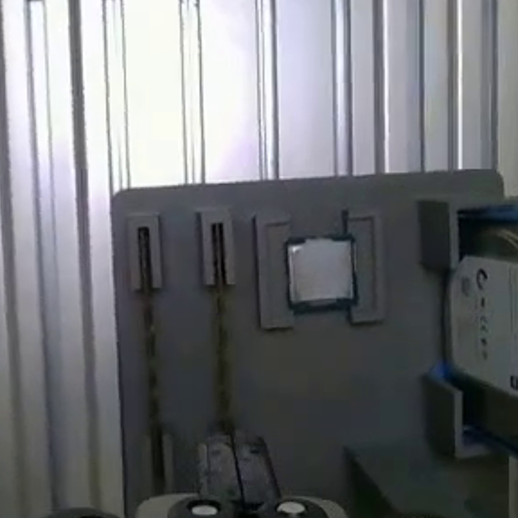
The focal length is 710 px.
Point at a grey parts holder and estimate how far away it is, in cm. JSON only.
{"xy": [279, 301], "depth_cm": 36.2}
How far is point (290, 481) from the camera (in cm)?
37.8
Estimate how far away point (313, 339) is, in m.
0.373
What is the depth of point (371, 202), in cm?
36.8
